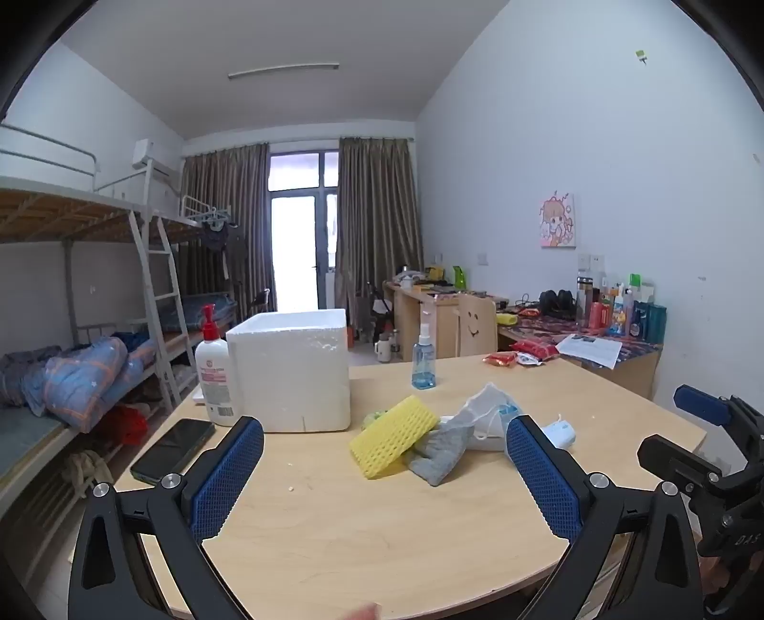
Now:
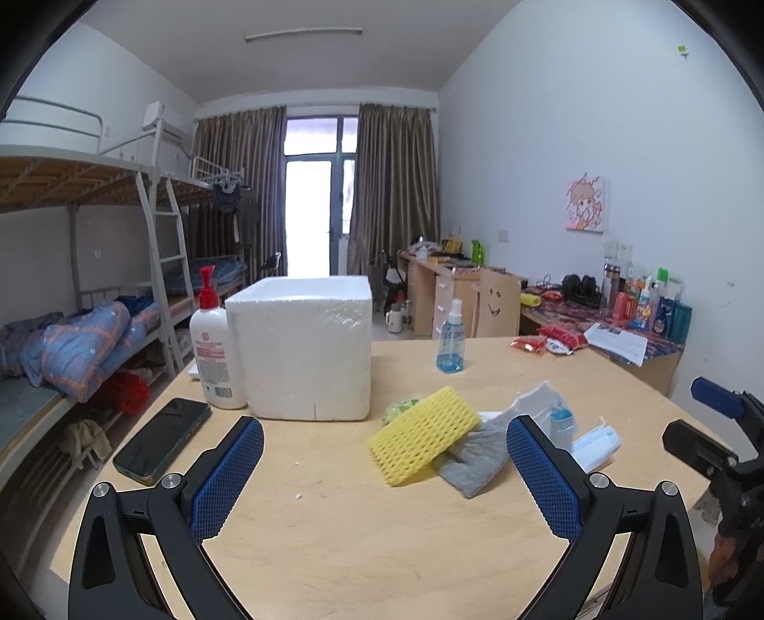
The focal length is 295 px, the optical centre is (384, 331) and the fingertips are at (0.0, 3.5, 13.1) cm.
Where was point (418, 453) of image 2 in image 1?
[388, 450]
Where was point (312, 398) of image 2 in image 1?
[300, 412]
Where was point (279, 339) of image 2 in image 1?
[271, 363]
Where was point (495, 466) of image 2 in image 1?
[454, 457]
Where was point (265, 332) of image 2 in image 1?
[260, 358]
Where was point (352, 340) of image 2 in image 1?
[331, 362]
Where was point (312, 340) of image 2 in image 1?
[298, 362]
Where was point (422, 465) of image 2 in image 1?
[392, 460]
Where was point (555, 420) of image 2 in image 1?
[503, 415]
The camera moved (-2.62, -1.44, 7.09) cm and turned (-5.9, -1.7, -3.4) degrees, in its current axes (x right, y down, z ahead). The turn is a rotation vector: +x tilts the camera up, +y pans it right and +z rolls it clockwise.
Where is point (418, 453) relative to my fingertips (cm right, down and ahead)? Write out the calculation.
Match in image 1: (388, 450)
Lens distortion: small
Corrected for the turn = (388, 450) rotated by (5.9, 1.7, 3.4) degrees = (391, 416)
Disparity in y = 416 − 453 = -37 px
Pixels from centre = 416 − 331 = 85 px
Depth = (focal length × move down − pixels from centre × move ahead) ÷ disparity = (295 × (-1.44) − 85 × 7.09) ÷ (-37) = (-424.8 − 602.65) ÷ (-37) = -1027.45 ÷ (-37) = 27.8 cm
Right of the camera ≈ 3.5 cm
Down from the camera ≈ 12.3 cm
From the fingertips = (right, down, depth) − fingertips = (3.5, 12.3, 27.8) − (0.0, 3.5, 13.1) = (3.5, 8.8, 14.7) cm
Is that point where the fingertips would close? no
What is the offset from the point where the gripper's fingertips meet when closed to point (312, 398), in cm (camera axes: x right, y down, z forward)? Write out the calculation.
Match in image 1: (300, 412)
Lens distortion: too large to triangulate
Estimated depth ≈ 34.9 cm
Right of the camera ≈ -8.9 cm
Down from the camera ≈ 8.3 cm
From the fingertips = (right, down, depth) − fingertips = (-8.9, 8.3, 34.9) − (0.0, 3.5, 13.1) = (-8.9, 4.8, 21.8) cm
Is that point where the fingertips would close? no
